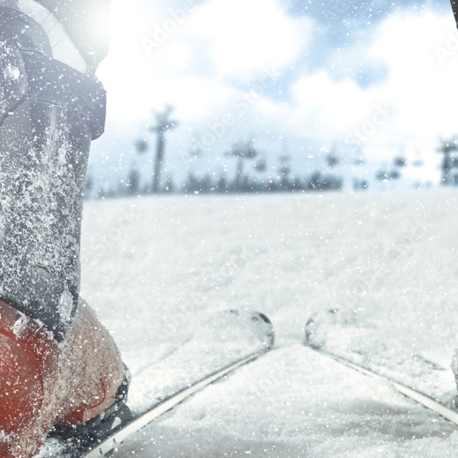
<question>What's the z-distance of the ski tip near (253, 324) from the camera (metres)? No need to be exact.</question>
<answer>1.3 meters</answer>
